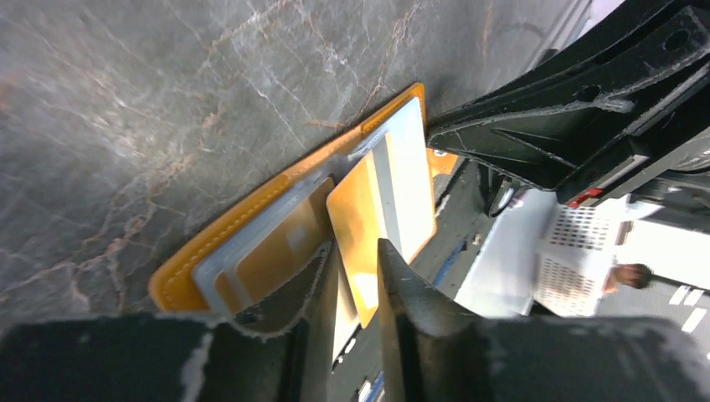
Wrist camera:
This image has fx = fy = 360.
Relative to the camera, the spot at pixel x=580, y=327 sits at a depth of 33 millimeters.
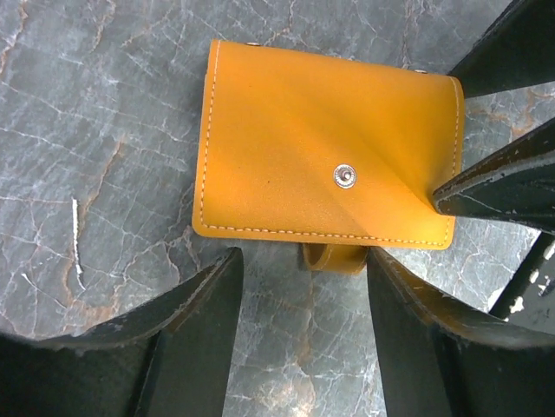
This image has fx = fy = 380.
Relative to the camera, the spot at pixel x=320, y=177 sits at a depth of 136 millimeters.
